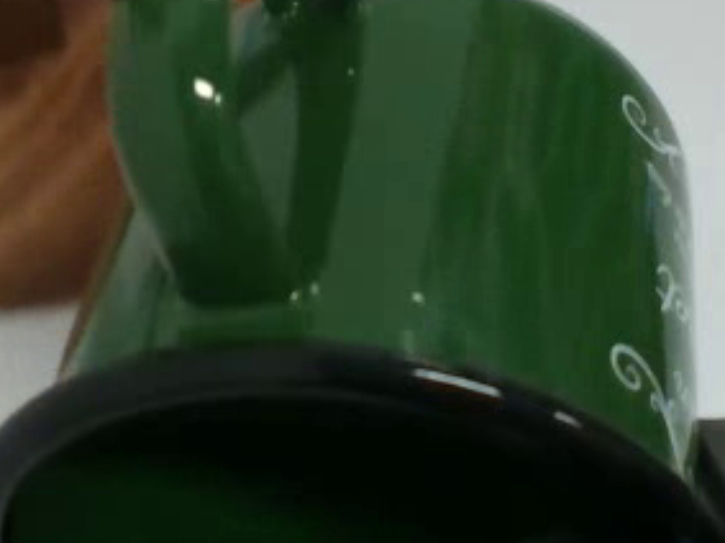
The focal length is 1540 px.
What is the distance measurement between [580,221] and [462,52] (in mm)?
27

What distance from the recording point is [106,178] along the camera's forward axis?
367mm

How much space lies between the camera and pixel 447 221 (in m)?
0.16

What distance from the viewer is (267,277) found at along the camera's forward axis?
0.14m

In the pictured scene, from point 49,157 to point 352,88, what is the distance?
8.24 inches

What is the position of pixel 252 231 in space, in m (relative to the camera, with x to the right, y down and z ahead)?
(-0.010, -0.004, 0.140)

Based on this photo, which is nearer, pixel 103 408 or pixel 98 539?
pixel 103 408

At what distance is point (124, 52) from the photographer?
13.7 cm

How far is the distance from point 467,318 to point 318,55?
4.6 centimetres

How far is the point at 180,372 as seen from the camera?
139 mm

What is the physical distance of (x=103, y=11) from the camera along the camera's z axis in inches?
14.84

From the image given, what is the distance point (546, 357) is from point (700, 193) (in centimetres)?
21.7

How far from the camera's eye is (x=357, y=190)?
0.16 metres

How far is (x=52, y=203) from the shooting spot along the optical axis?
366mm

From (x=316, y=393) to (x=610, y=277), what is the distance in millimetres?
44

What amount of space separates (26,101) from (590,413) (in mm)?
253

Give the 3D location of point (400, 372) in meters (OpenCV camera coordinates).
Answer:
(0.003, 0.009, 0.138)

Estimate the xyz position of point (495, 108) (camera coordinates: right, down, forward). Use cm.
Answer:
(1.5, -1.8, 17.6)

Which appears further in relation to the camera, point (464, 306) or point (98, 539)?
point (98, 539)

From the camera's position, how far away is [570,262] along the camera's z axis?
0.535ft
